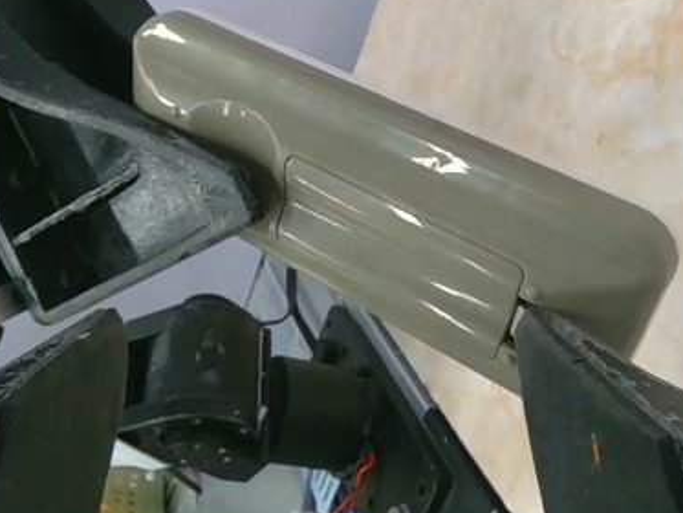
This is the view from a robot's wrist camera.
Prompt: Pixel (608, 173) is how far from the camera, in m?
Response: 0.340

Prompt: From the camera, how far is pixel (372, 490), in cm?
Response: 45.5

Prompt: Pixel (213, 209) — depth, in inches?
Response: 6.9

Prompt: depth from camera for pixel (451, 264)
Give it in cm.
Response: 15.6

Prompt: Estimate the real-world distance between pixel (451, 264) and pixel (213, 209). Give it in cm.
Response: 5.4

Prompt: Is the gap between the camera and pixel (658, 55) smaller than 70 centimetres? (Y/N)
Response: Y.

